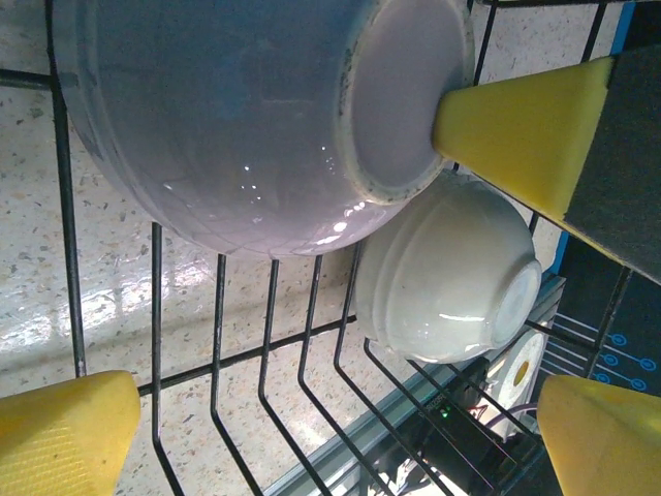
The surface at (465, 196) has a depth from the camera of 8.0 in.
From where the picture was taken, the lilac bowl seen at (227, 124) is about 3.2 in away.
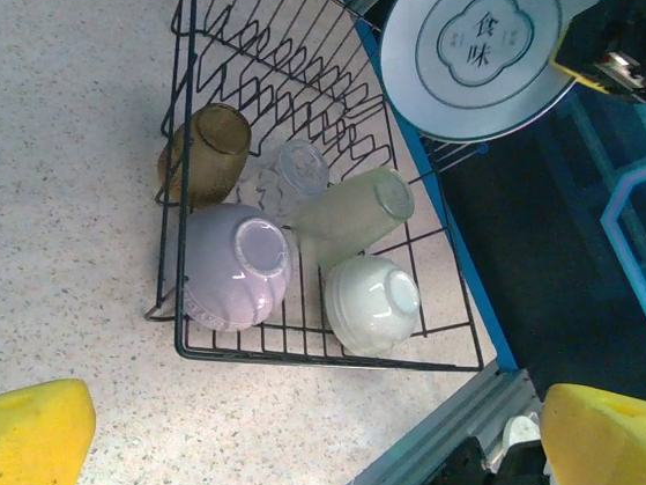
The lilac bowl seen at (236, 267) has a depth from the camera of 13.8 in.
From where the picture was taken, the white bowl seen at (372, 303) is about 17.9 in away.
